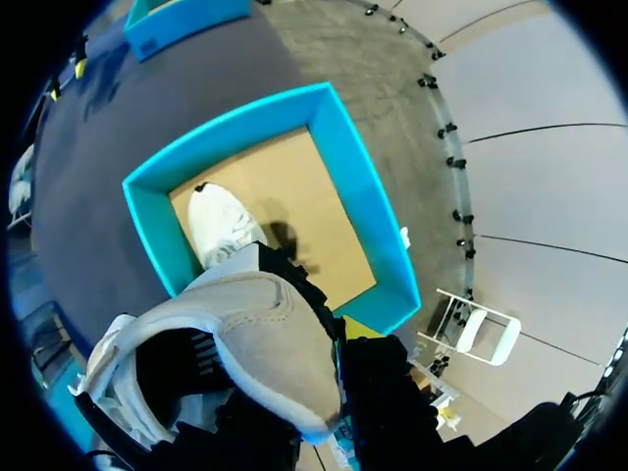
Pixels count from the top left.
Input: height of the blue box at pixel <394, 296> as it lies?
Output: approx. 13.3cm
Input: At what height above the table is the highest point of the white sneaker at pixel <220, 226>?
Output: approx. 9.2cm
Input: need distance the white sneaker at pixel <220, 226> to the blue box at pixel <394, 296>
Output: approx. 31.5cm
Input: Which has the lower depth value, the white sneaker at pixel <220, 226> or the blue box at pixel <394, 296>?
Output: the white sneaker
